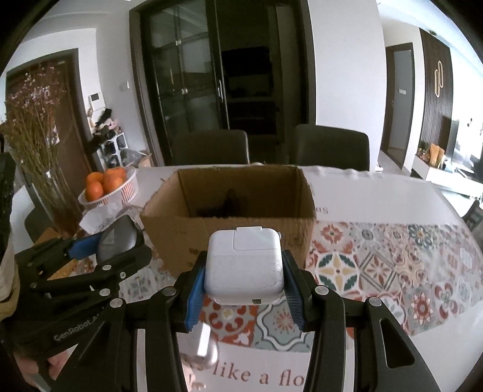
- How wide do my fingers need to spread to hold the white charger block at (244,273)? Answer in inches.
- Roughly 1.7 in.
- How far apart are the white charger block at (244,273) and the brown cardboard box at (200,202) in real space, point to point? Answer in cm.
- About 29.3 cm.
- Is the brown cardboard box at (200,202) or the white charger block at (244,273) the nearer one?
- The white charger block is nearer.
